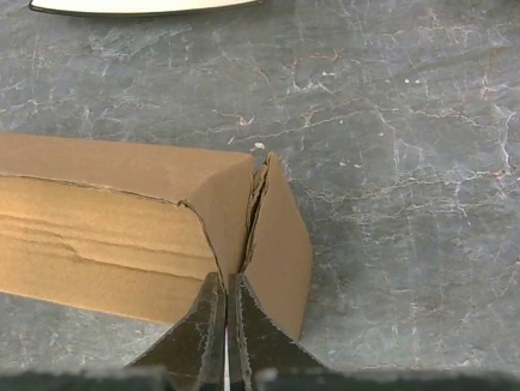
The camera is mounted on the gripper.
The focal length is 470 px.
Which half, bottom or top, does the plain brown paper box at (x=97, y=224) occupy after the frame is given a three-quarter turn clockwise?
Bottom
Which border of the image, left or right, is nearer to the plain brown paper box at (x=97, y=224)?
Left
